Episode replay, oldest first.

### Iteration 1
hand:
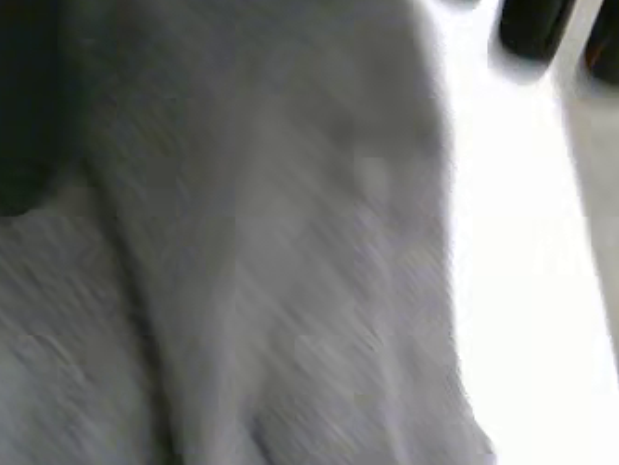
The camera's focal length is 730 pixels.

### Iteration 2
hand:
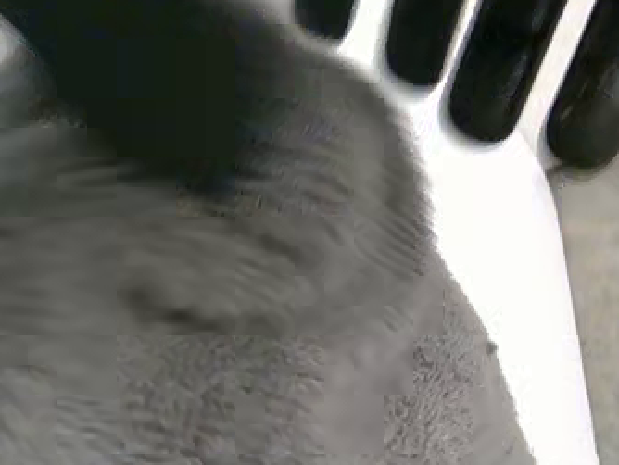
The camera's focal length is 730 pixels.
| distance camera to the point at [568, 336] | 69.2 centimeters |
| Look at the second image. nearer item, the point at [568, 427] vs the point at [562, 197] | the point at [568, 427] |
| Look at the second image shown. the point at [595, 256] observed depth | 77.0 centimeters |
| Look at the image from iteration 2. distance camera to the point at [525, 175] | 74.1 centimeters |
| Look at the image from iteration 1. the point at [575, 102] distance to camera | 74.1 centimeters |
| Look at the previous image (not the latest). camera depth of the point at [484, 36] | 55.6 centimeters |
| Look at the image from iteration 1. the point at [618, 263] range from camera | 66.0 centimeters |
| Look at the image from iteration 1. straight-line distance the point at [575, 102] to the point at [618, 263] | 18.3 centimeters |
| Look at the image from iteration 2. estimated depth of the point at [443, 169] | 50.1 centimeters |
